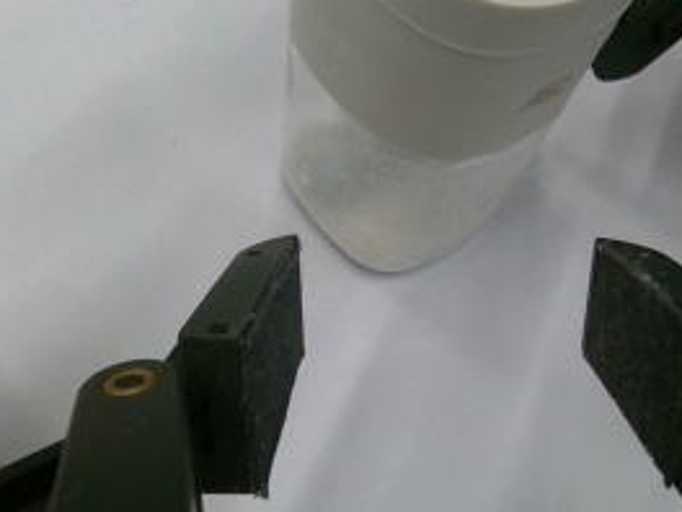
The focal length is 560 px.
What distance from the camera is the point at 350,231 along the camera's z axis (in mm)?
195

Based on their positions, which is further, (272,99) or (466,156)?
(272,99)

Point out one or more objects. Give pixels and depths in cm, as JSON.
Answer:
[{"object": "jug", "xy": [424, 104], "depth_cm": 14.0}]

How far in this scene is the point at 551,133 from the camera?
0.810 feet

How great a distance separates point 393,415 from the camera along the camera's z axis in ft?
0.582

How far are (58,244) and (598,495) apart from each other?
0.638 ft

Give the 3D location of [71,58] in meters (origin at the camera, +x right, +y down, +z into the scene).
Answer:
(-0.106, -0.078, 0.233)

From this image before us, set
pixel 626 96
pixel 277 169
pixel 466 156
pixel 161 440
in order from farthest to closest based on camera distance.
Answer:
pixel 626 96, pixel 277 169, pixel 466 156, pixel 161 440

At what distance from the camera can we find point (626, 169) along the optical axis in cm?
24.3

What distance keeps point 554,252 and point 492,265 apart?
0.093 feet

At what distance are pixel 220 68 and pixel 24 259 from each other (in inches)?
4.24

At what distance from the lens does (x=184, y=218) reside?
0.203m

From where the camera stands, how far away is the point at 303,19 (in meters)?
0.148

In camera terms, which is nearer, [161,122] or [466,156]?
[466,156]

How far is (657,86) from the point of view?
272 mm

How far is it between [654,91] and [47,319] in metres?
0.283

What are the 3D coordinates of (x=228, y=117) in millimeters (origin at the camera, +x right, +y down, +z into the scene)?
(-44, -55, 228)

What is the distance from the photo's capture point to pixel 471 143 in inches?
5.95
